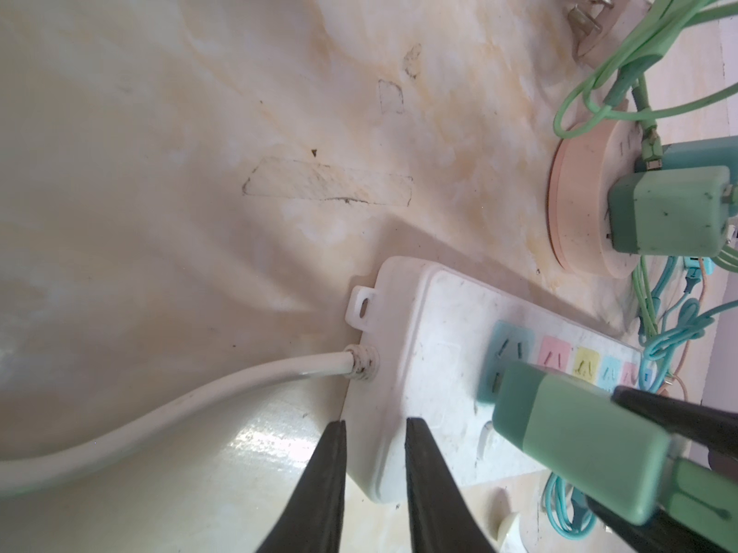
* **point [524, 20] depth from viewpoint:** 0.16 metres
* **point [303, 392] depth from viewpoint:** 0.12 metres
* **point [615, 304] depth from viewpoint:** 0.28 metres
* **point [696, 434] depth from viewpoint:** 0.08 metres
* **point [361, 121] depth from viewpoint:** 0.12 metres
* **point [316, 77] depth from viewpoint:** 0.10 metres
